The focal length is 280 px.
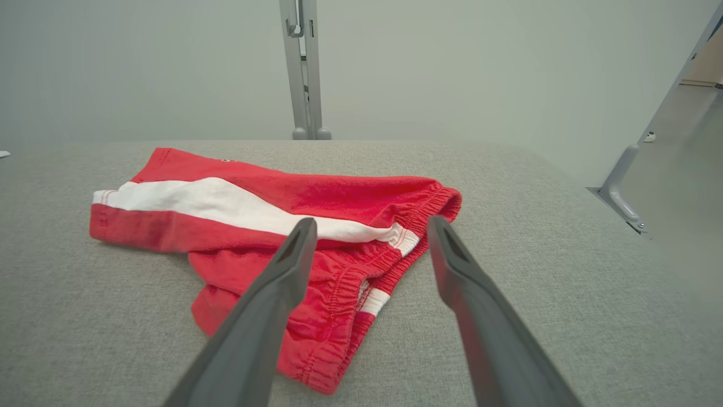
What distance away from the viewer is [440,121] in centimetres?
79.2

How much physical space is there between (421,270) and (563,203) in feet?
0.738

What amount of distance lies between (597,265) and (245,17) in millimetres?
784

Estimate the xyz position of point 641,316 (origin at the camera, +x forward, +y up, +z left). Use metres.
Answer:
(0.216, -0.093, -0.228)

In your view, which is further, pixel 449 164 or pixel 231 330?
pixel 449 164

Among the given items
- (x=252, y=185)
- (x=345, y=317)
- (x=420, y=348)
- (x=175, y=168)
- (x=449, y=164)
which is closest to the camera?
(x=345, y=317)

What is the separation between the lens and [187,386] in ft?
0.169

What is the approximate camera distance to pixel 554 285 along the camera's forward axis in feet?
0.770

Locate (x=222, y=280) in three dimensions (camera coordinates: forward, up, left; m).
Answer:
(0.172, -0.048, 0.086)

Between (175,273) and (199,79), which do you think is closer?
(175,273)

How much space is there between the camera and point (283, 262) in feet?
0.281

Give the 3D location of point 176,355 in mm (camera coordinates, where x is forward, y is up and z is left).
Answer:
(176, -99, 120)

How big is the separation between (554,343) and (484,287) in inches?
7.12

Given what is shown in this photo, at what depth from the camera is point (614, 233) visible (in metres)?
0.298

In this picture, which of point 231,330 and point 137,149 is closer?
point 231,330

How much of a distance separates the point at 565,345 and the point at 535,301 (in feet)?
0.116

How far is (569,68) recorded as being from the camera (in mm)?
701

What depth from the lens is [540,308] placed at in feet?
0.711

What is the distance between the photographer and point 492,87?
0.736 m

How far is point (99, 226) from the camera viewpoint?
9.06 inches

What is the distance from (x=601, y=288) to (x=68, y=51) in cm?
110.1

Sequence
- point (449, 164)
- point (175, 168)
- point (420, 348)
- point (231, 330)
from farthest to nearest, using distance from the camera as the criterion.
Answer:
point (449, 164) > point (175, 168) > point (420, 348) > point (231, 330)

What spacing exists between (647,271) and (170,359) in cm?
40.7
